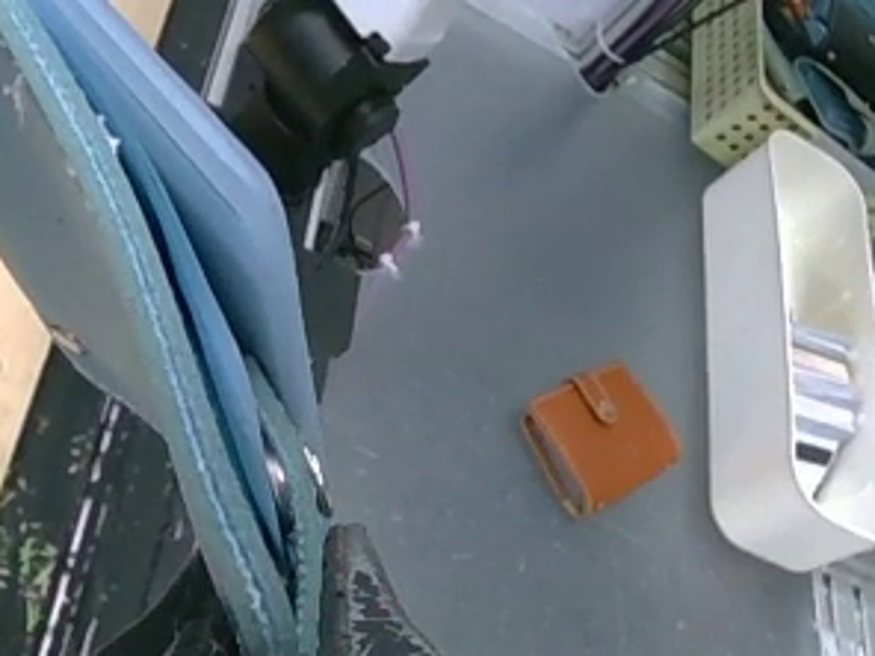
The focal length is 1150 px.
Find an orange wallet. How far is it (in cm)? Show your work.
Pixel: (598, 435)
Edges: (566, 384), (632, 488)
Apparent size = sqrt((632 - 566)^2 + (488 - 384)^2) = 123 px
True size ≈ 7.8 cm
Depth = focal length * true size / apparent size = 1150 * 7.8 / 123 = 72.9 cm
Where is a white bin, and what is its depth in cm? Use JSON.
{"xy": [781, 223], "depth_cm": 83.3}
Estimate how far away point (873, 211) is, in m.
0.953
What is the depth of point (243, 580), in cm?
10.5
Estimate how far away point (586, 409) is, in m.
0.730
